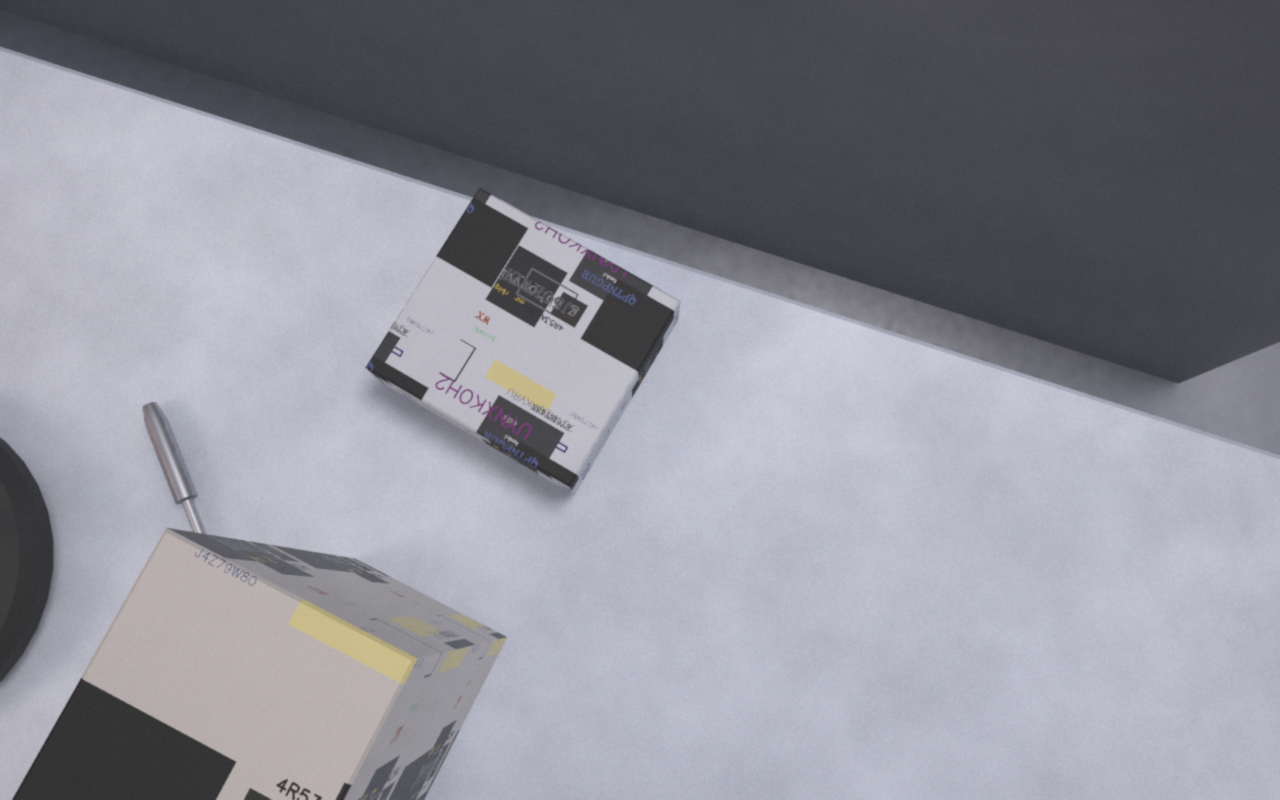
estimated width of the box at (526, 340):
0.081 metres
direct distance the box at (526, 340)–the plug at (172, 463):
0.132 metres
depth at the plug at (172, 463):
0.411 metres
